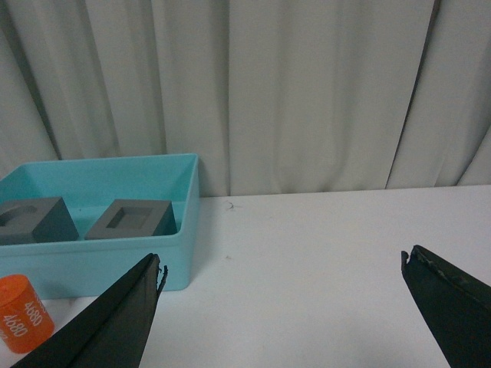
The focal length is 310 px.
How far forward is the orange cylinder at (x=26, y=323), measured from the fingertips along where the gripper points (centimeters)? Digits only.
13.4
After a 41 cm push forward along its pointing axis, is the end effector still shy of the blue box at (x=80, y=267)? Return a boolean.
false
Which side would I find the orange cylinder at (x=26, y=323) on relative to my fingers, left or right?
left
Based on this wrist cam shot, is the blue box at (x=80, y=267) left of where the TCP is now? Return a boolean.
true
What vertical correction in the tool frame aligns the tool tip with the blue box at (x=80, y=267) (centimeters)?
down by 20.5
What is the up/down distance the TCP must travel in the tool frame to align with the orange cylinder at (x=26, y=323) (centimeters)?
down by 22.4
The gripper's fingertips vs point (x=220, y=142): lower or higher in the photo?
lower
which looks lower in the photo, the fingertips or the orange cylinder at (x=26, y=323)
the orange cylinder at (x=26, y=323)
